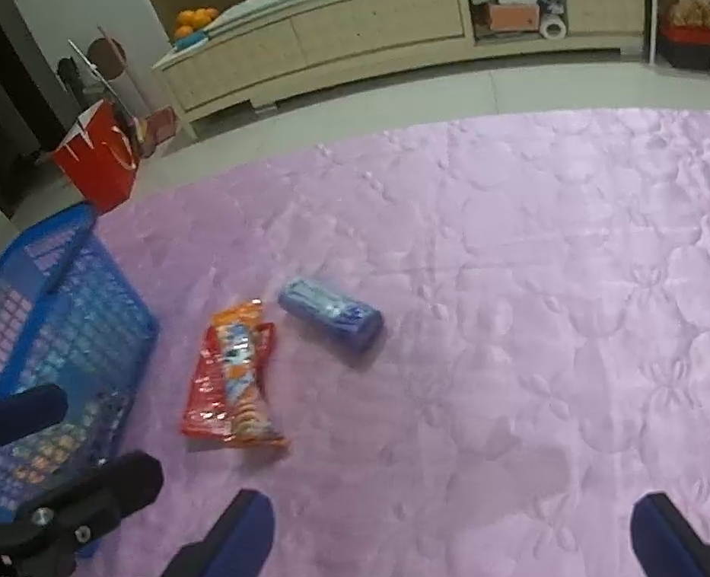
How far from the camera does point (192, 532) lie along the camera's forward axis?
0.256 metres

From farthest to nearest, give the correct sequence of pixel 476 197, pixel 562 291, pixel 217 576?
pixel 476 197 > pixel 562 291 > pixel 217 576

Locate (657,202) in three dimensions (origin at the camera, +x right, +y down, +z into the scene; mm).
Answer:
(223, -75, 296)

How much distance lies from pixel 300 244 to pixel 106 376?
190mm

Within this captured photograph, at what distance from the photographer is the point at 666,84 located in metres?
1.126

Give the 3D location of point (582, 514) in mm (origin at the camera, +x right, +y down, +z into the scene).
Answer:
(109, 109, 188)

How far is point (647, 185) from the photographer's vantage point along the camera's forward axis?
0.310 m

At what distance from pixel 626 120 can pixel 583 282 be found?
214 mm

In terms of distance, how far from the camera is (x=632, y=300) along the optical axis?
0.829ft

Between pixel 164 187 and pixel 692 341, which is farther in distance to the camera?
pixel 164 187

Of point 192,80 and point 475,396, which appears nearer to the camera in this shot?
point 475,396

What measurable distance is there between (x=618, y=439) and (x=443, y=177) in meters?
0.257

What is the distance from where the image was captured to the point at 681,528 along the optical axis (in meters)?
0.069

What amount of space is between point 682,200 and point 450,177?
7.52 inches

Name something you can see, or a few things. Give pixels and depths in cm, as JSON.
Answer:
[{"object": "red paper bag", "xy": [97, 157], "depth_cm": 153.0}, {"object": "orange pack", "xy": [237, 374], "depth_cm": 28.6}]

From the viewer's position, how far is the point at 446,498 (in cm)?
21.9

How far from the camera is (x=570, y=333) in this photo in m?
0.255

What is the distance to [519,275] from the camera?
0.968ft
